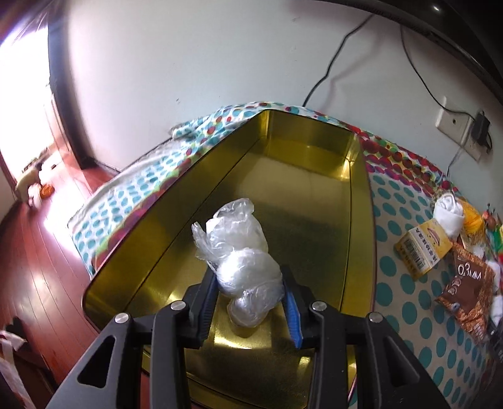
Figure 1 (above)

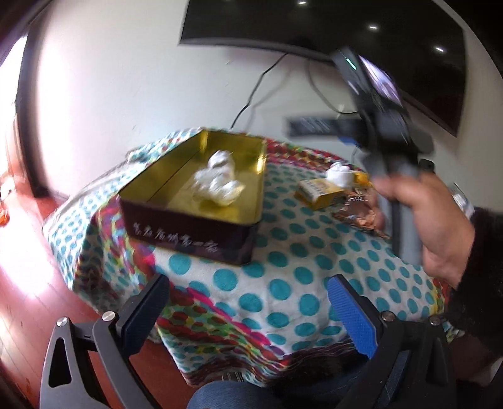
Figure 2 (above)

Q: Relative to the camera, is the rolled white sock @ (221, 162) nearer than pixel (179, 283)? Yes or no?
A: No
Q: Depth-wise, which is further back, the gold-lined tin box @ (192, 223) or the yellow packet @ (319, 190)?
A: yellow packet
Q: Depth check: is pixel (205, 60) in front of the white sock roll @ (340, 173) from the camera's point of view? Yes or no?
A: No
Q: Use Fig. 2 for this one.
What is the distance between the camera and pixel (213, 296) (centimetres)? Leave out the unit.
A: 18.4
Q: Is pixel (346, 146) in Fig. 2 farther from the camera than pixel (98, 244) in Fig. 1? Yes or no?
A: Yes
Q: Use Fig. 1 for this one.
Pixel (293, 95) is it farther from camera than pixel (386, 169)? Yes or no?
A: Yes
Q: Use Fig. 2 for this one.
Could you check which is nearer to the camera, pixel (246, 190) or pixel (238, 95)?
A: pixel (246, 190)
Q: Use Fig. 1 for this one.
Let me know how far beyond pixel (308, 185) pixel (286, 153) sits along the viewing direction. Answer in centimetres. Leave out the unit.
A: 5.3
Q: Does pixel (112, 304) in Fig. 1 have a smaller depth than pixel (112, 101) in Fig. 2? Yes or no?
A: Yes
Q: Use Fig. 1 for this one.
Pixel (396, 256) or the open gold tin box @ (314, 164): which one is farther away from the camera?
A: open gold tin box @ (314, 164)
